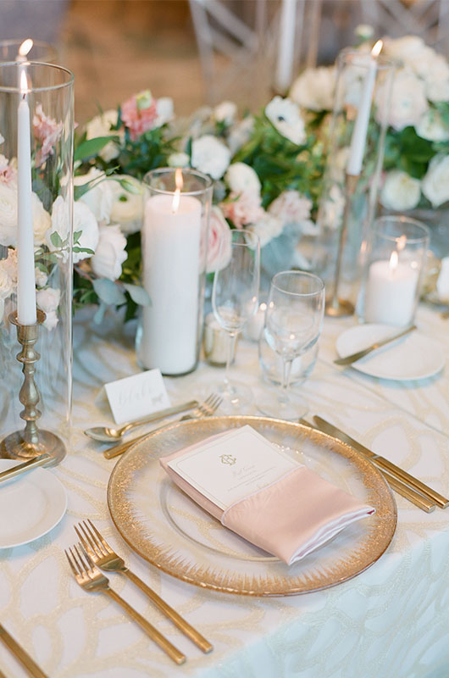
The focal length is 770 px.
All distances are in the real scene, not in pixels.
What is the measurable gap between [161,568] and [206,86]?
12.7 ft

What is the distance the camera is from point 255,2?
436 cm

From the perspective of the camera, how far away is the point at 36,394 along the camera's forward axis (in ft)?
3.36

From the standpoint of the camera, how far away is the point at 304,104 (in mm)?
1827

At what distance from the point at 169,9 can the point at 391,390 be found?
614cm

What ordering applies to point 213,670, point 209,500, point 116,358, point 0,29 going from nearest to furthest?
point 213,670
point 209,500
point 116,358
point 0,29

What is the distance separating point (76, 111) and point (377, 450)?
11.4ft

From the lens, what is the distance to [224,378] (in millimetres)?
1301

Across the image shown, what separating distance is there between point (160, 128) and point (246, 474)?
752 mm

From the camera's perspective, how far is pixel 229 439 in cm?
103

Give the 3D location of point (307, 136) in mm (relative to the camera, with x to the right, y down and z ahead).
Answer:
(182, -443, 1679)

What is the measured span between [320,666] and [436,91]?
4.08 ft

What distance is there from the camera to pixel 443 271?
1.58m

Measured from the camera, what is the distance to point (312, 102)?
182 centimetres

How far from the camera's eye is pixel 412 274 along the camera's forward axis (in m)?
1.48

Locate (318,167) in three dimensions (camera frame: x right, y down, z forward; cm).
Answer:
(21, -38, 171)

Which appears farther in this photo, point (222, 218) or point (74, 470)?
point (222, 218)

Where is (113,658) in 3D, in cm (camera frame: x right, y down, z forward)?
(-11, 31, 75)

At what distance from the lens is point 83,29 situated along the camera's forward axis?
622cm

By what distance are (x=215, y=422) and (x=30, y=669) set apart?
0.46 m

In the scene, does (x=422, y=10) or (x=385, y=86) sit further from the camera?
(x=422, y=10)

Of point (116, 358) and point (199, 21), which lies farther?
point (199, 21)

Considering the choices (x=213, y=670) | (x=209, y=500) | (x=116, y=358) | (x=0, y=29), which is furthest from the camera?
(x=0, y=29)
